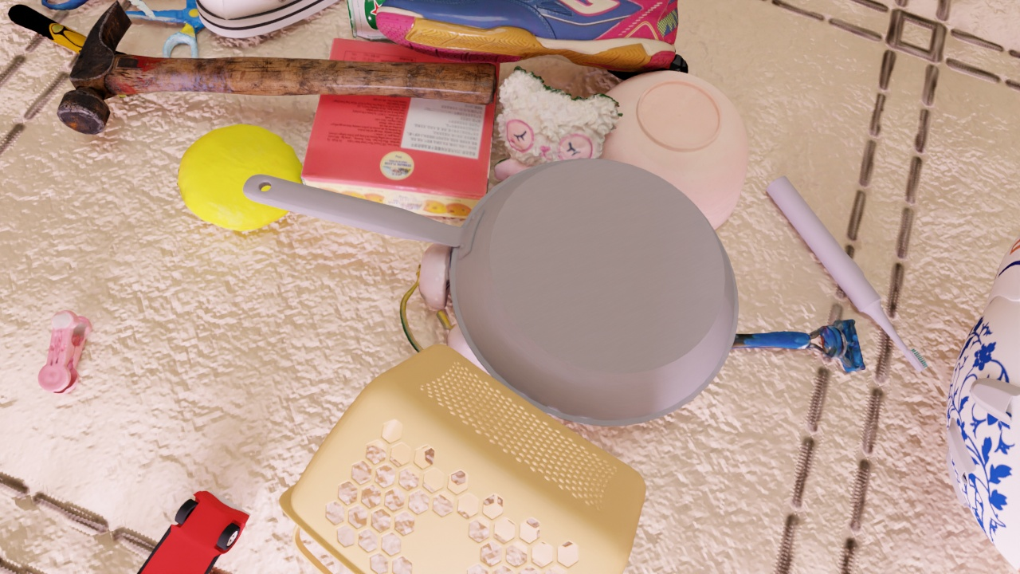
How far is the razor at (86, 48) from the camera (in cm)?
62.0
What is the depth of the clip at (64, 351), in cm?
50.1
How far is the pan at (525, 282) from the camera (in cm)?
49.4
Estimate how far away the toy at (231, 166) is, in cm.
56.7
